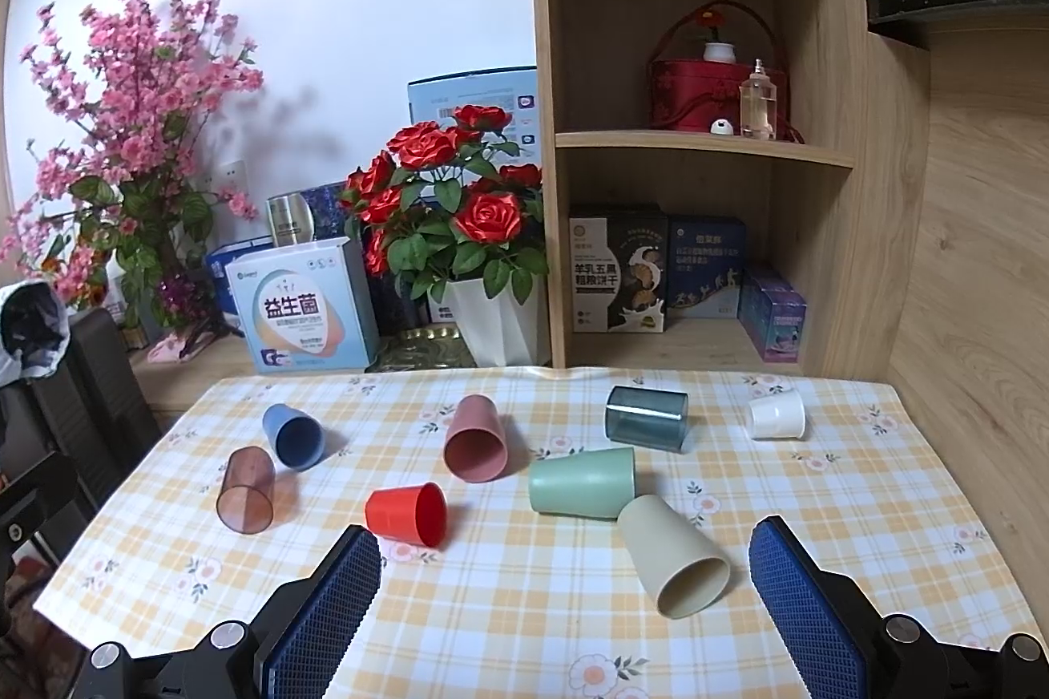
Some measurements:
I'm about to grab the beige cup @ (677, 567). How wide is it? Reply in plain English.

roughly 63 millimetres

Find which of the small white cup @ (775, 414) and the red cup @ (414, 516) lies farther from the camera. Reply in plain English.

The small white cup lies farther out.

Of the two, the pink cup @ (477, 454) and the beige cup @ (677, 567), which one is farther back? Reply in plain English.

It's the pink cup.

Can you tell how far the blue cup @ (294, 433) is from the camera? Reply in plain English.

It's roughly 595 millimetres from the lens.

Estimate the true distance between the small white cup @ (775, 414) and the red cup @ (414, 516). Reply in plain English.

About 435 millimetres, straight-line.

